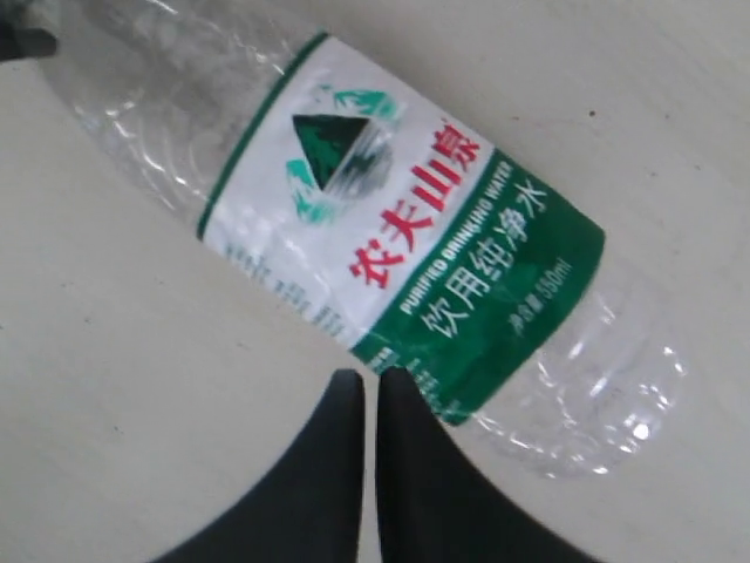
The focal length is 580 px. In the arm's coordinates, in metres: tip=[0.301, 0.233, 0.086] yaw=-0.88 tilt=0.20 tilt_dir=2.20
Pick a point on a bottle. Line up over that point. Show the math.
Bottle: pixel (411, 233)
Going straight down, the gripper lands at: (400, 324)
Error right in the picture ≈ 0.002 m
Error up in the picture ≈ 0.026 m
Picture right, in the arm's axes = (cos(yaw), sin(yaw)) = (cos(-0.88), sin(-0.88)) = (0.637, -0.771)
Picture up, in the arm's axes = (-sin(yaw), cos(yaw)) = (0.771, 0.637)
Move = error right × picture right + error up × picture up = 0.002 × (0.637, -0.771) + 0.026 × (0.771, 0.637) = (0.021, 0.015) m
Target = tip + move = (0.301, 0.233) + (0.021, 0.015) = (0.322, 0.248) m
Distance to move = √(0.021² + 0.015²) = 0.026 m
Lined up before moving (within 0.02 m)? 0.026 ≥ 0.02, so no
